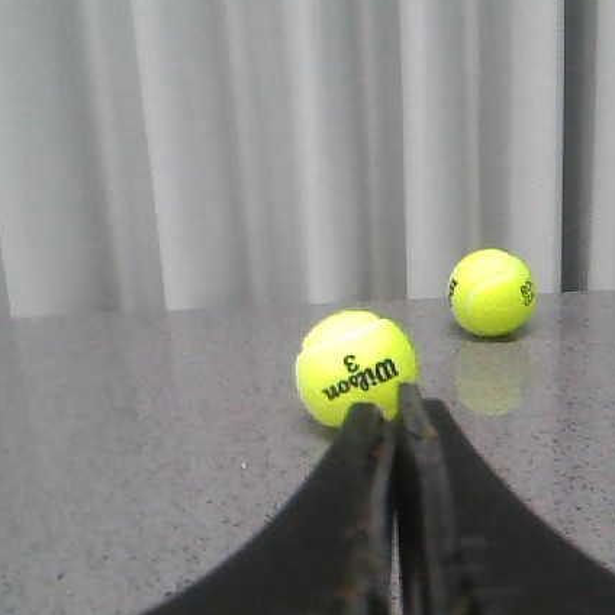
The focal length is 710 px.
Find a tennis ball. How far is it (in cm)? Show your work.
Pixel: (356, 367)
Opposite edges: (294, 376), (416, 358)
Apparent size = √((416 - 294)² + (376 - 358)²) = 123 px
Actual size ≈ 6.8 cm
Depth = focal length · actual size / apparent size = 710 · 6.8 / 123 = 39.3 cm
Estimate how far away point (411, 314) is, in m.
0.63
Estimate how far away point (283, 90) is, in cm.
64.2
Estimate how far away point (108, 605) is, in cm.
27.0
